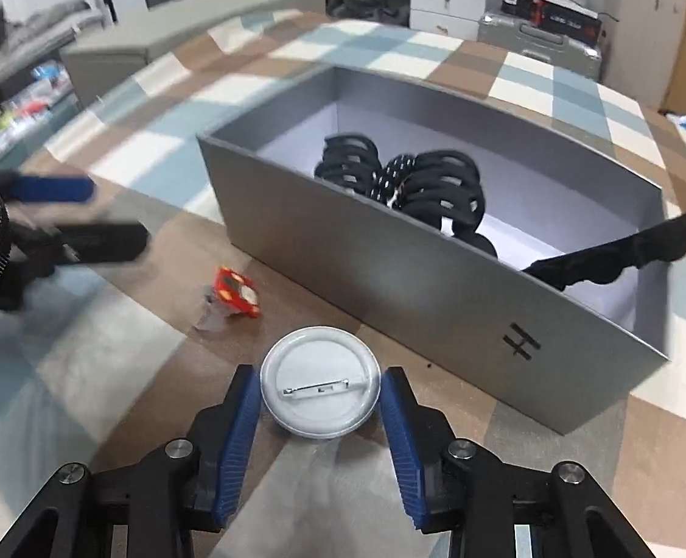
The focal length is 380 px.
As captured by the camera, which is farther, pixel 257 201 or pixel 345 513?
pixel 257 201

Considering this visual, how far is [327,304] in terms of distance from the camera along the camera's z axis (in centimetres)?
16.3

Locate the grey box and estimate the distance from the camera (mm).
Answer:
[372, 276], 131 mm

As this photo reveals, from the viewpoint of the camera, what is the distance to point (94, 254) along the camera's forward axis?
12.3 centimetres

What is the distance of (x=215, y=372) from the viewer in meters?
0.143

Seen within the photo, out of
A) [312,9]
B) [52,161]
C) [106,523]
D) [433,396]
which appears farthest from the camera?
[312,9]

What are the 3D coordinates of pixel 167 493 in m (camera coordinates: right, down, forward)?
(-0.034, 0.043, 0.060)

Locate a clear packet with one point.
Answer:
(236,292)

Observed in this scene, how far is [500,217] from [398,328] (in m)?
0.095

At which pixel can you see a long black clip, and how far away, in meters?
[615,252], 0.109 meters

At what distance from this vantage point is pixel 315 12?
20.50 inches

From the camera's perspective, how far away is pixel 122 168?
243mm

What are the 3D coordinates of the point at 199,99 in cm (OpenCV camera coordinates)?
(-13.4, -17.1, 30.9)

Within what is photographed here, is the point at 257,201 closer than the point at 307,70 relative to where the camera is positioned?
Yes

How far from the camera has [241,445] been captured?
0.087 m

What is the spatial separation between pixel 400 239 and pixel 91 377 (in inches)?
5.73

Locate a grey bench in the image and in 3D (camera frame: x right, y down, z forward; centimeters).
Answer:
(190, 21), at (-20.9, -36.6, 40.6)

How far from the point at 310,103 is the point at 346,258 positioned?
101mm

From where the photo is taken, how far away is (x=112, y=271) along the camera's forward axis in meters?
0.177

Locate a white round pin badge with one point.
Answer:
[320, 392]

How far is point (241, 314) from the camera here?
0.523 feet

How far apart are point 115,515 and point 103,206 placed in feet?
0.716
